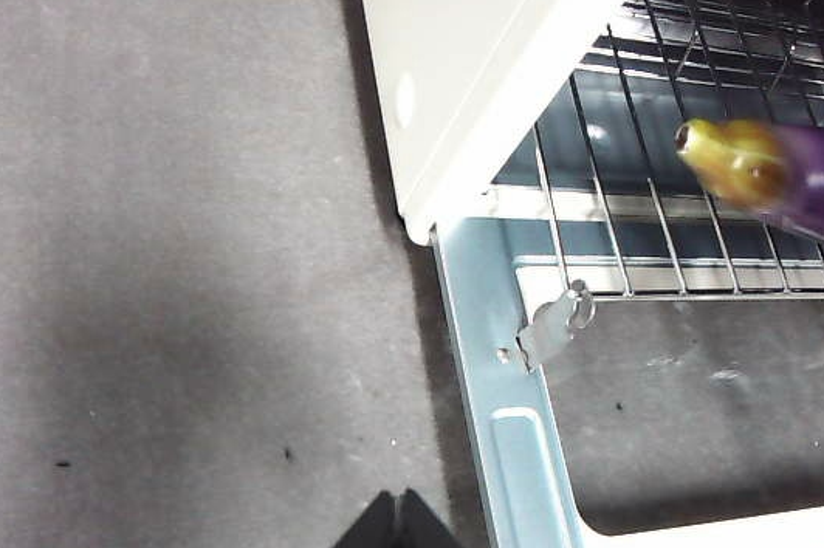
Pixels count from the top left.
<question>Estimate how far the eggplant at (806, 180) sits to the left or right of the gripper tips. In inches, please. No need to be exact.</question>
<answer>It's 6 in to the right.</answer>
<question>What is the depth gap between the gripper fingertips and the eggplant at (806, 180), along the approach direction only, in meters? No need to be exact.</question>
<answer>That'd be 0.16 m.</answer>
